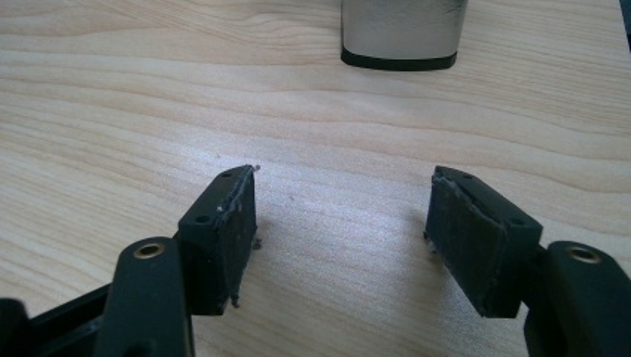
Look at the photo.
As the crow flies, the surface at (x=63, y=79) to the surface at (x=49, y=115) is 2.1 cm.
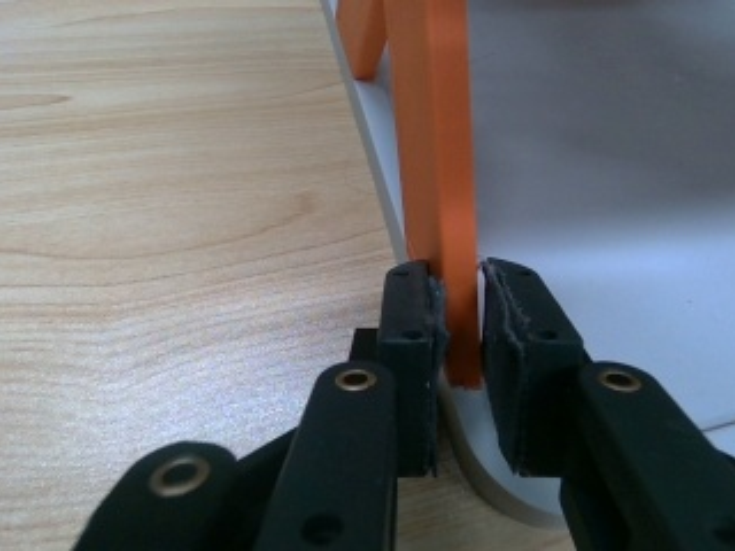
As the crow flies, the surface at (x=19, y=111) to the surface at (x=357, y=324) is 13.4 cm.
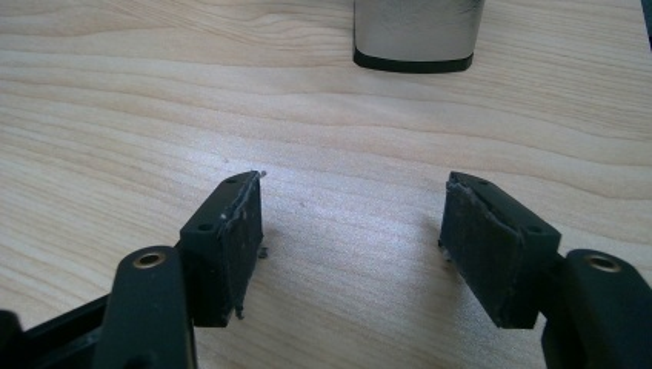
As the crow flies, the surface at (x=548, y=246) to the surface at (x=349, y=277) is 5.6 cm.
